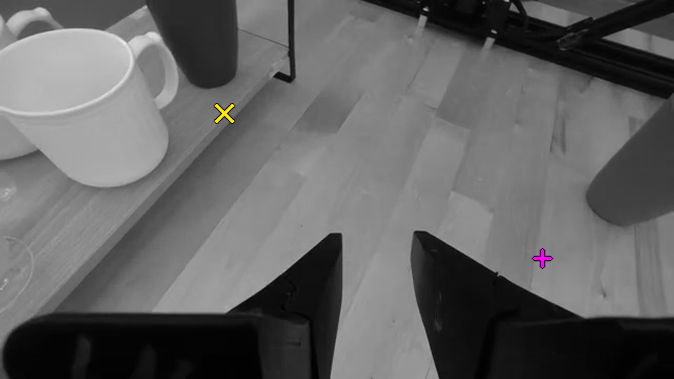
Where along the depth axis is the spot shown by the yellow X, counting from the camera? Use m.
0.338

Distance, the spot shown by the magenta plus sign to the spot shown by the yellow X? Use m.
0.345

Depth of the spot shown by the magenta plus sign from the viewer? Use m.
0.332

